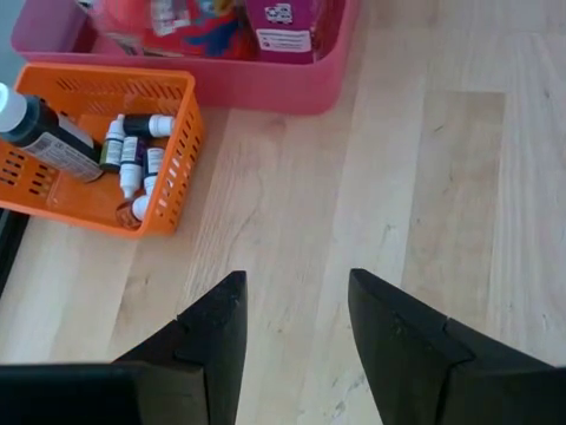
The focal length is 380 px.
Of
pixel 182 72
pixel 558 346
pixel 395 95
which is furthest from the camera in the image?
pixel 395 95

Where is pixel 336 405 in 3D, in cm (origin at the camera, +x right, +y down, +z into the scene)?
(3.1, 11.3, 22.3)

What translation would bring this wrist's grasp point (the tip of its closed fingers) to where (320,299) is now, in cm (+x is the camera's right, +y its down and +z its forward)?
(2.0, 3.5, 13.3)

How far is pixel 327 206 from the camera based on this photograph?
0.847 feet

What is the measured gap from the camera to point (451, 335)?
0.069 m

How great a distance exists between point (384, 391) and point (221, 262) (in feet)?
0.627

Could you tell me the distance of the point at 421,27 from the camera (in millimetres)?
279

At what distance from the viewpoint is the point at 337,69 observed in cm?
25.3

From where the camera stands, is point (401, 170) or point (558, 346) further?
point (401, 170)

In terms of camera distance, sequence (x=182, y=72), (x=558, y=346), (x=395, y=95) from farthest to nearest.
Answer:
(x=395, y=95) → (x=182, y=72) → (x=558, y=346)

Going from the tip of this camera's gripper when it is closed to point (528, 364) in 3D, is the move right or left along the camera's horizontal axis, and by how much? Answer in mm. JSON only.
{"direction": "right", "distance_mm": 34}

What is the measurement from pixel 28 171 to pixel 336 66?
247 mm

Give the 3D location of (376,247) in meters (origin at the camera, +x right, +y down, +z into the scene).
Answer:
(0.059, 0.022, 0.244)

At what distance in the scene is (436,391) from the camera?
2.50 inches

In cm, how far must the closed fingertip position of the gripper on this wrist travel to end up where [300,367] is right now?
14.5

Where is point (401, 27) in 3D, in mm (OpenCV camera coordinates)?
(86, -134, 283)

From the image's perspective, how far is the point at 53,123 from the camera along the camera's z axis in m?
0.246

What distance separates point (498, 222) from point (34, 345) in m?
0.333

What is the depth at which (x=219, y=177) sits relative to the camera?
0.282 m

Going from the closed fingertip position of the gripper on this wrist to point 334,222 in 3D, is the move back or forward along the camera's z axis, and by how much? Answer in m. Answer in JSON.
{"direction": "forward", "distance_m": 0.144}

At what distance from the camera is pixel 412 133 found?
0.259m

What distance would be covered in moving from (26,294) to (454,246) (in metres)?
0.315

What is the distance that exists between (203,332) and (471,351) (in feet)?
0.149

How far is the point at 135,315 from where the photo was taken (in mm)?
266

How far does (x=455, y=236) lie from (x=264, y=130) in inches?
5.82

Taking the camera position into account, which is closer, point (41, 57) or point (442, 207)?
point (442, 207)
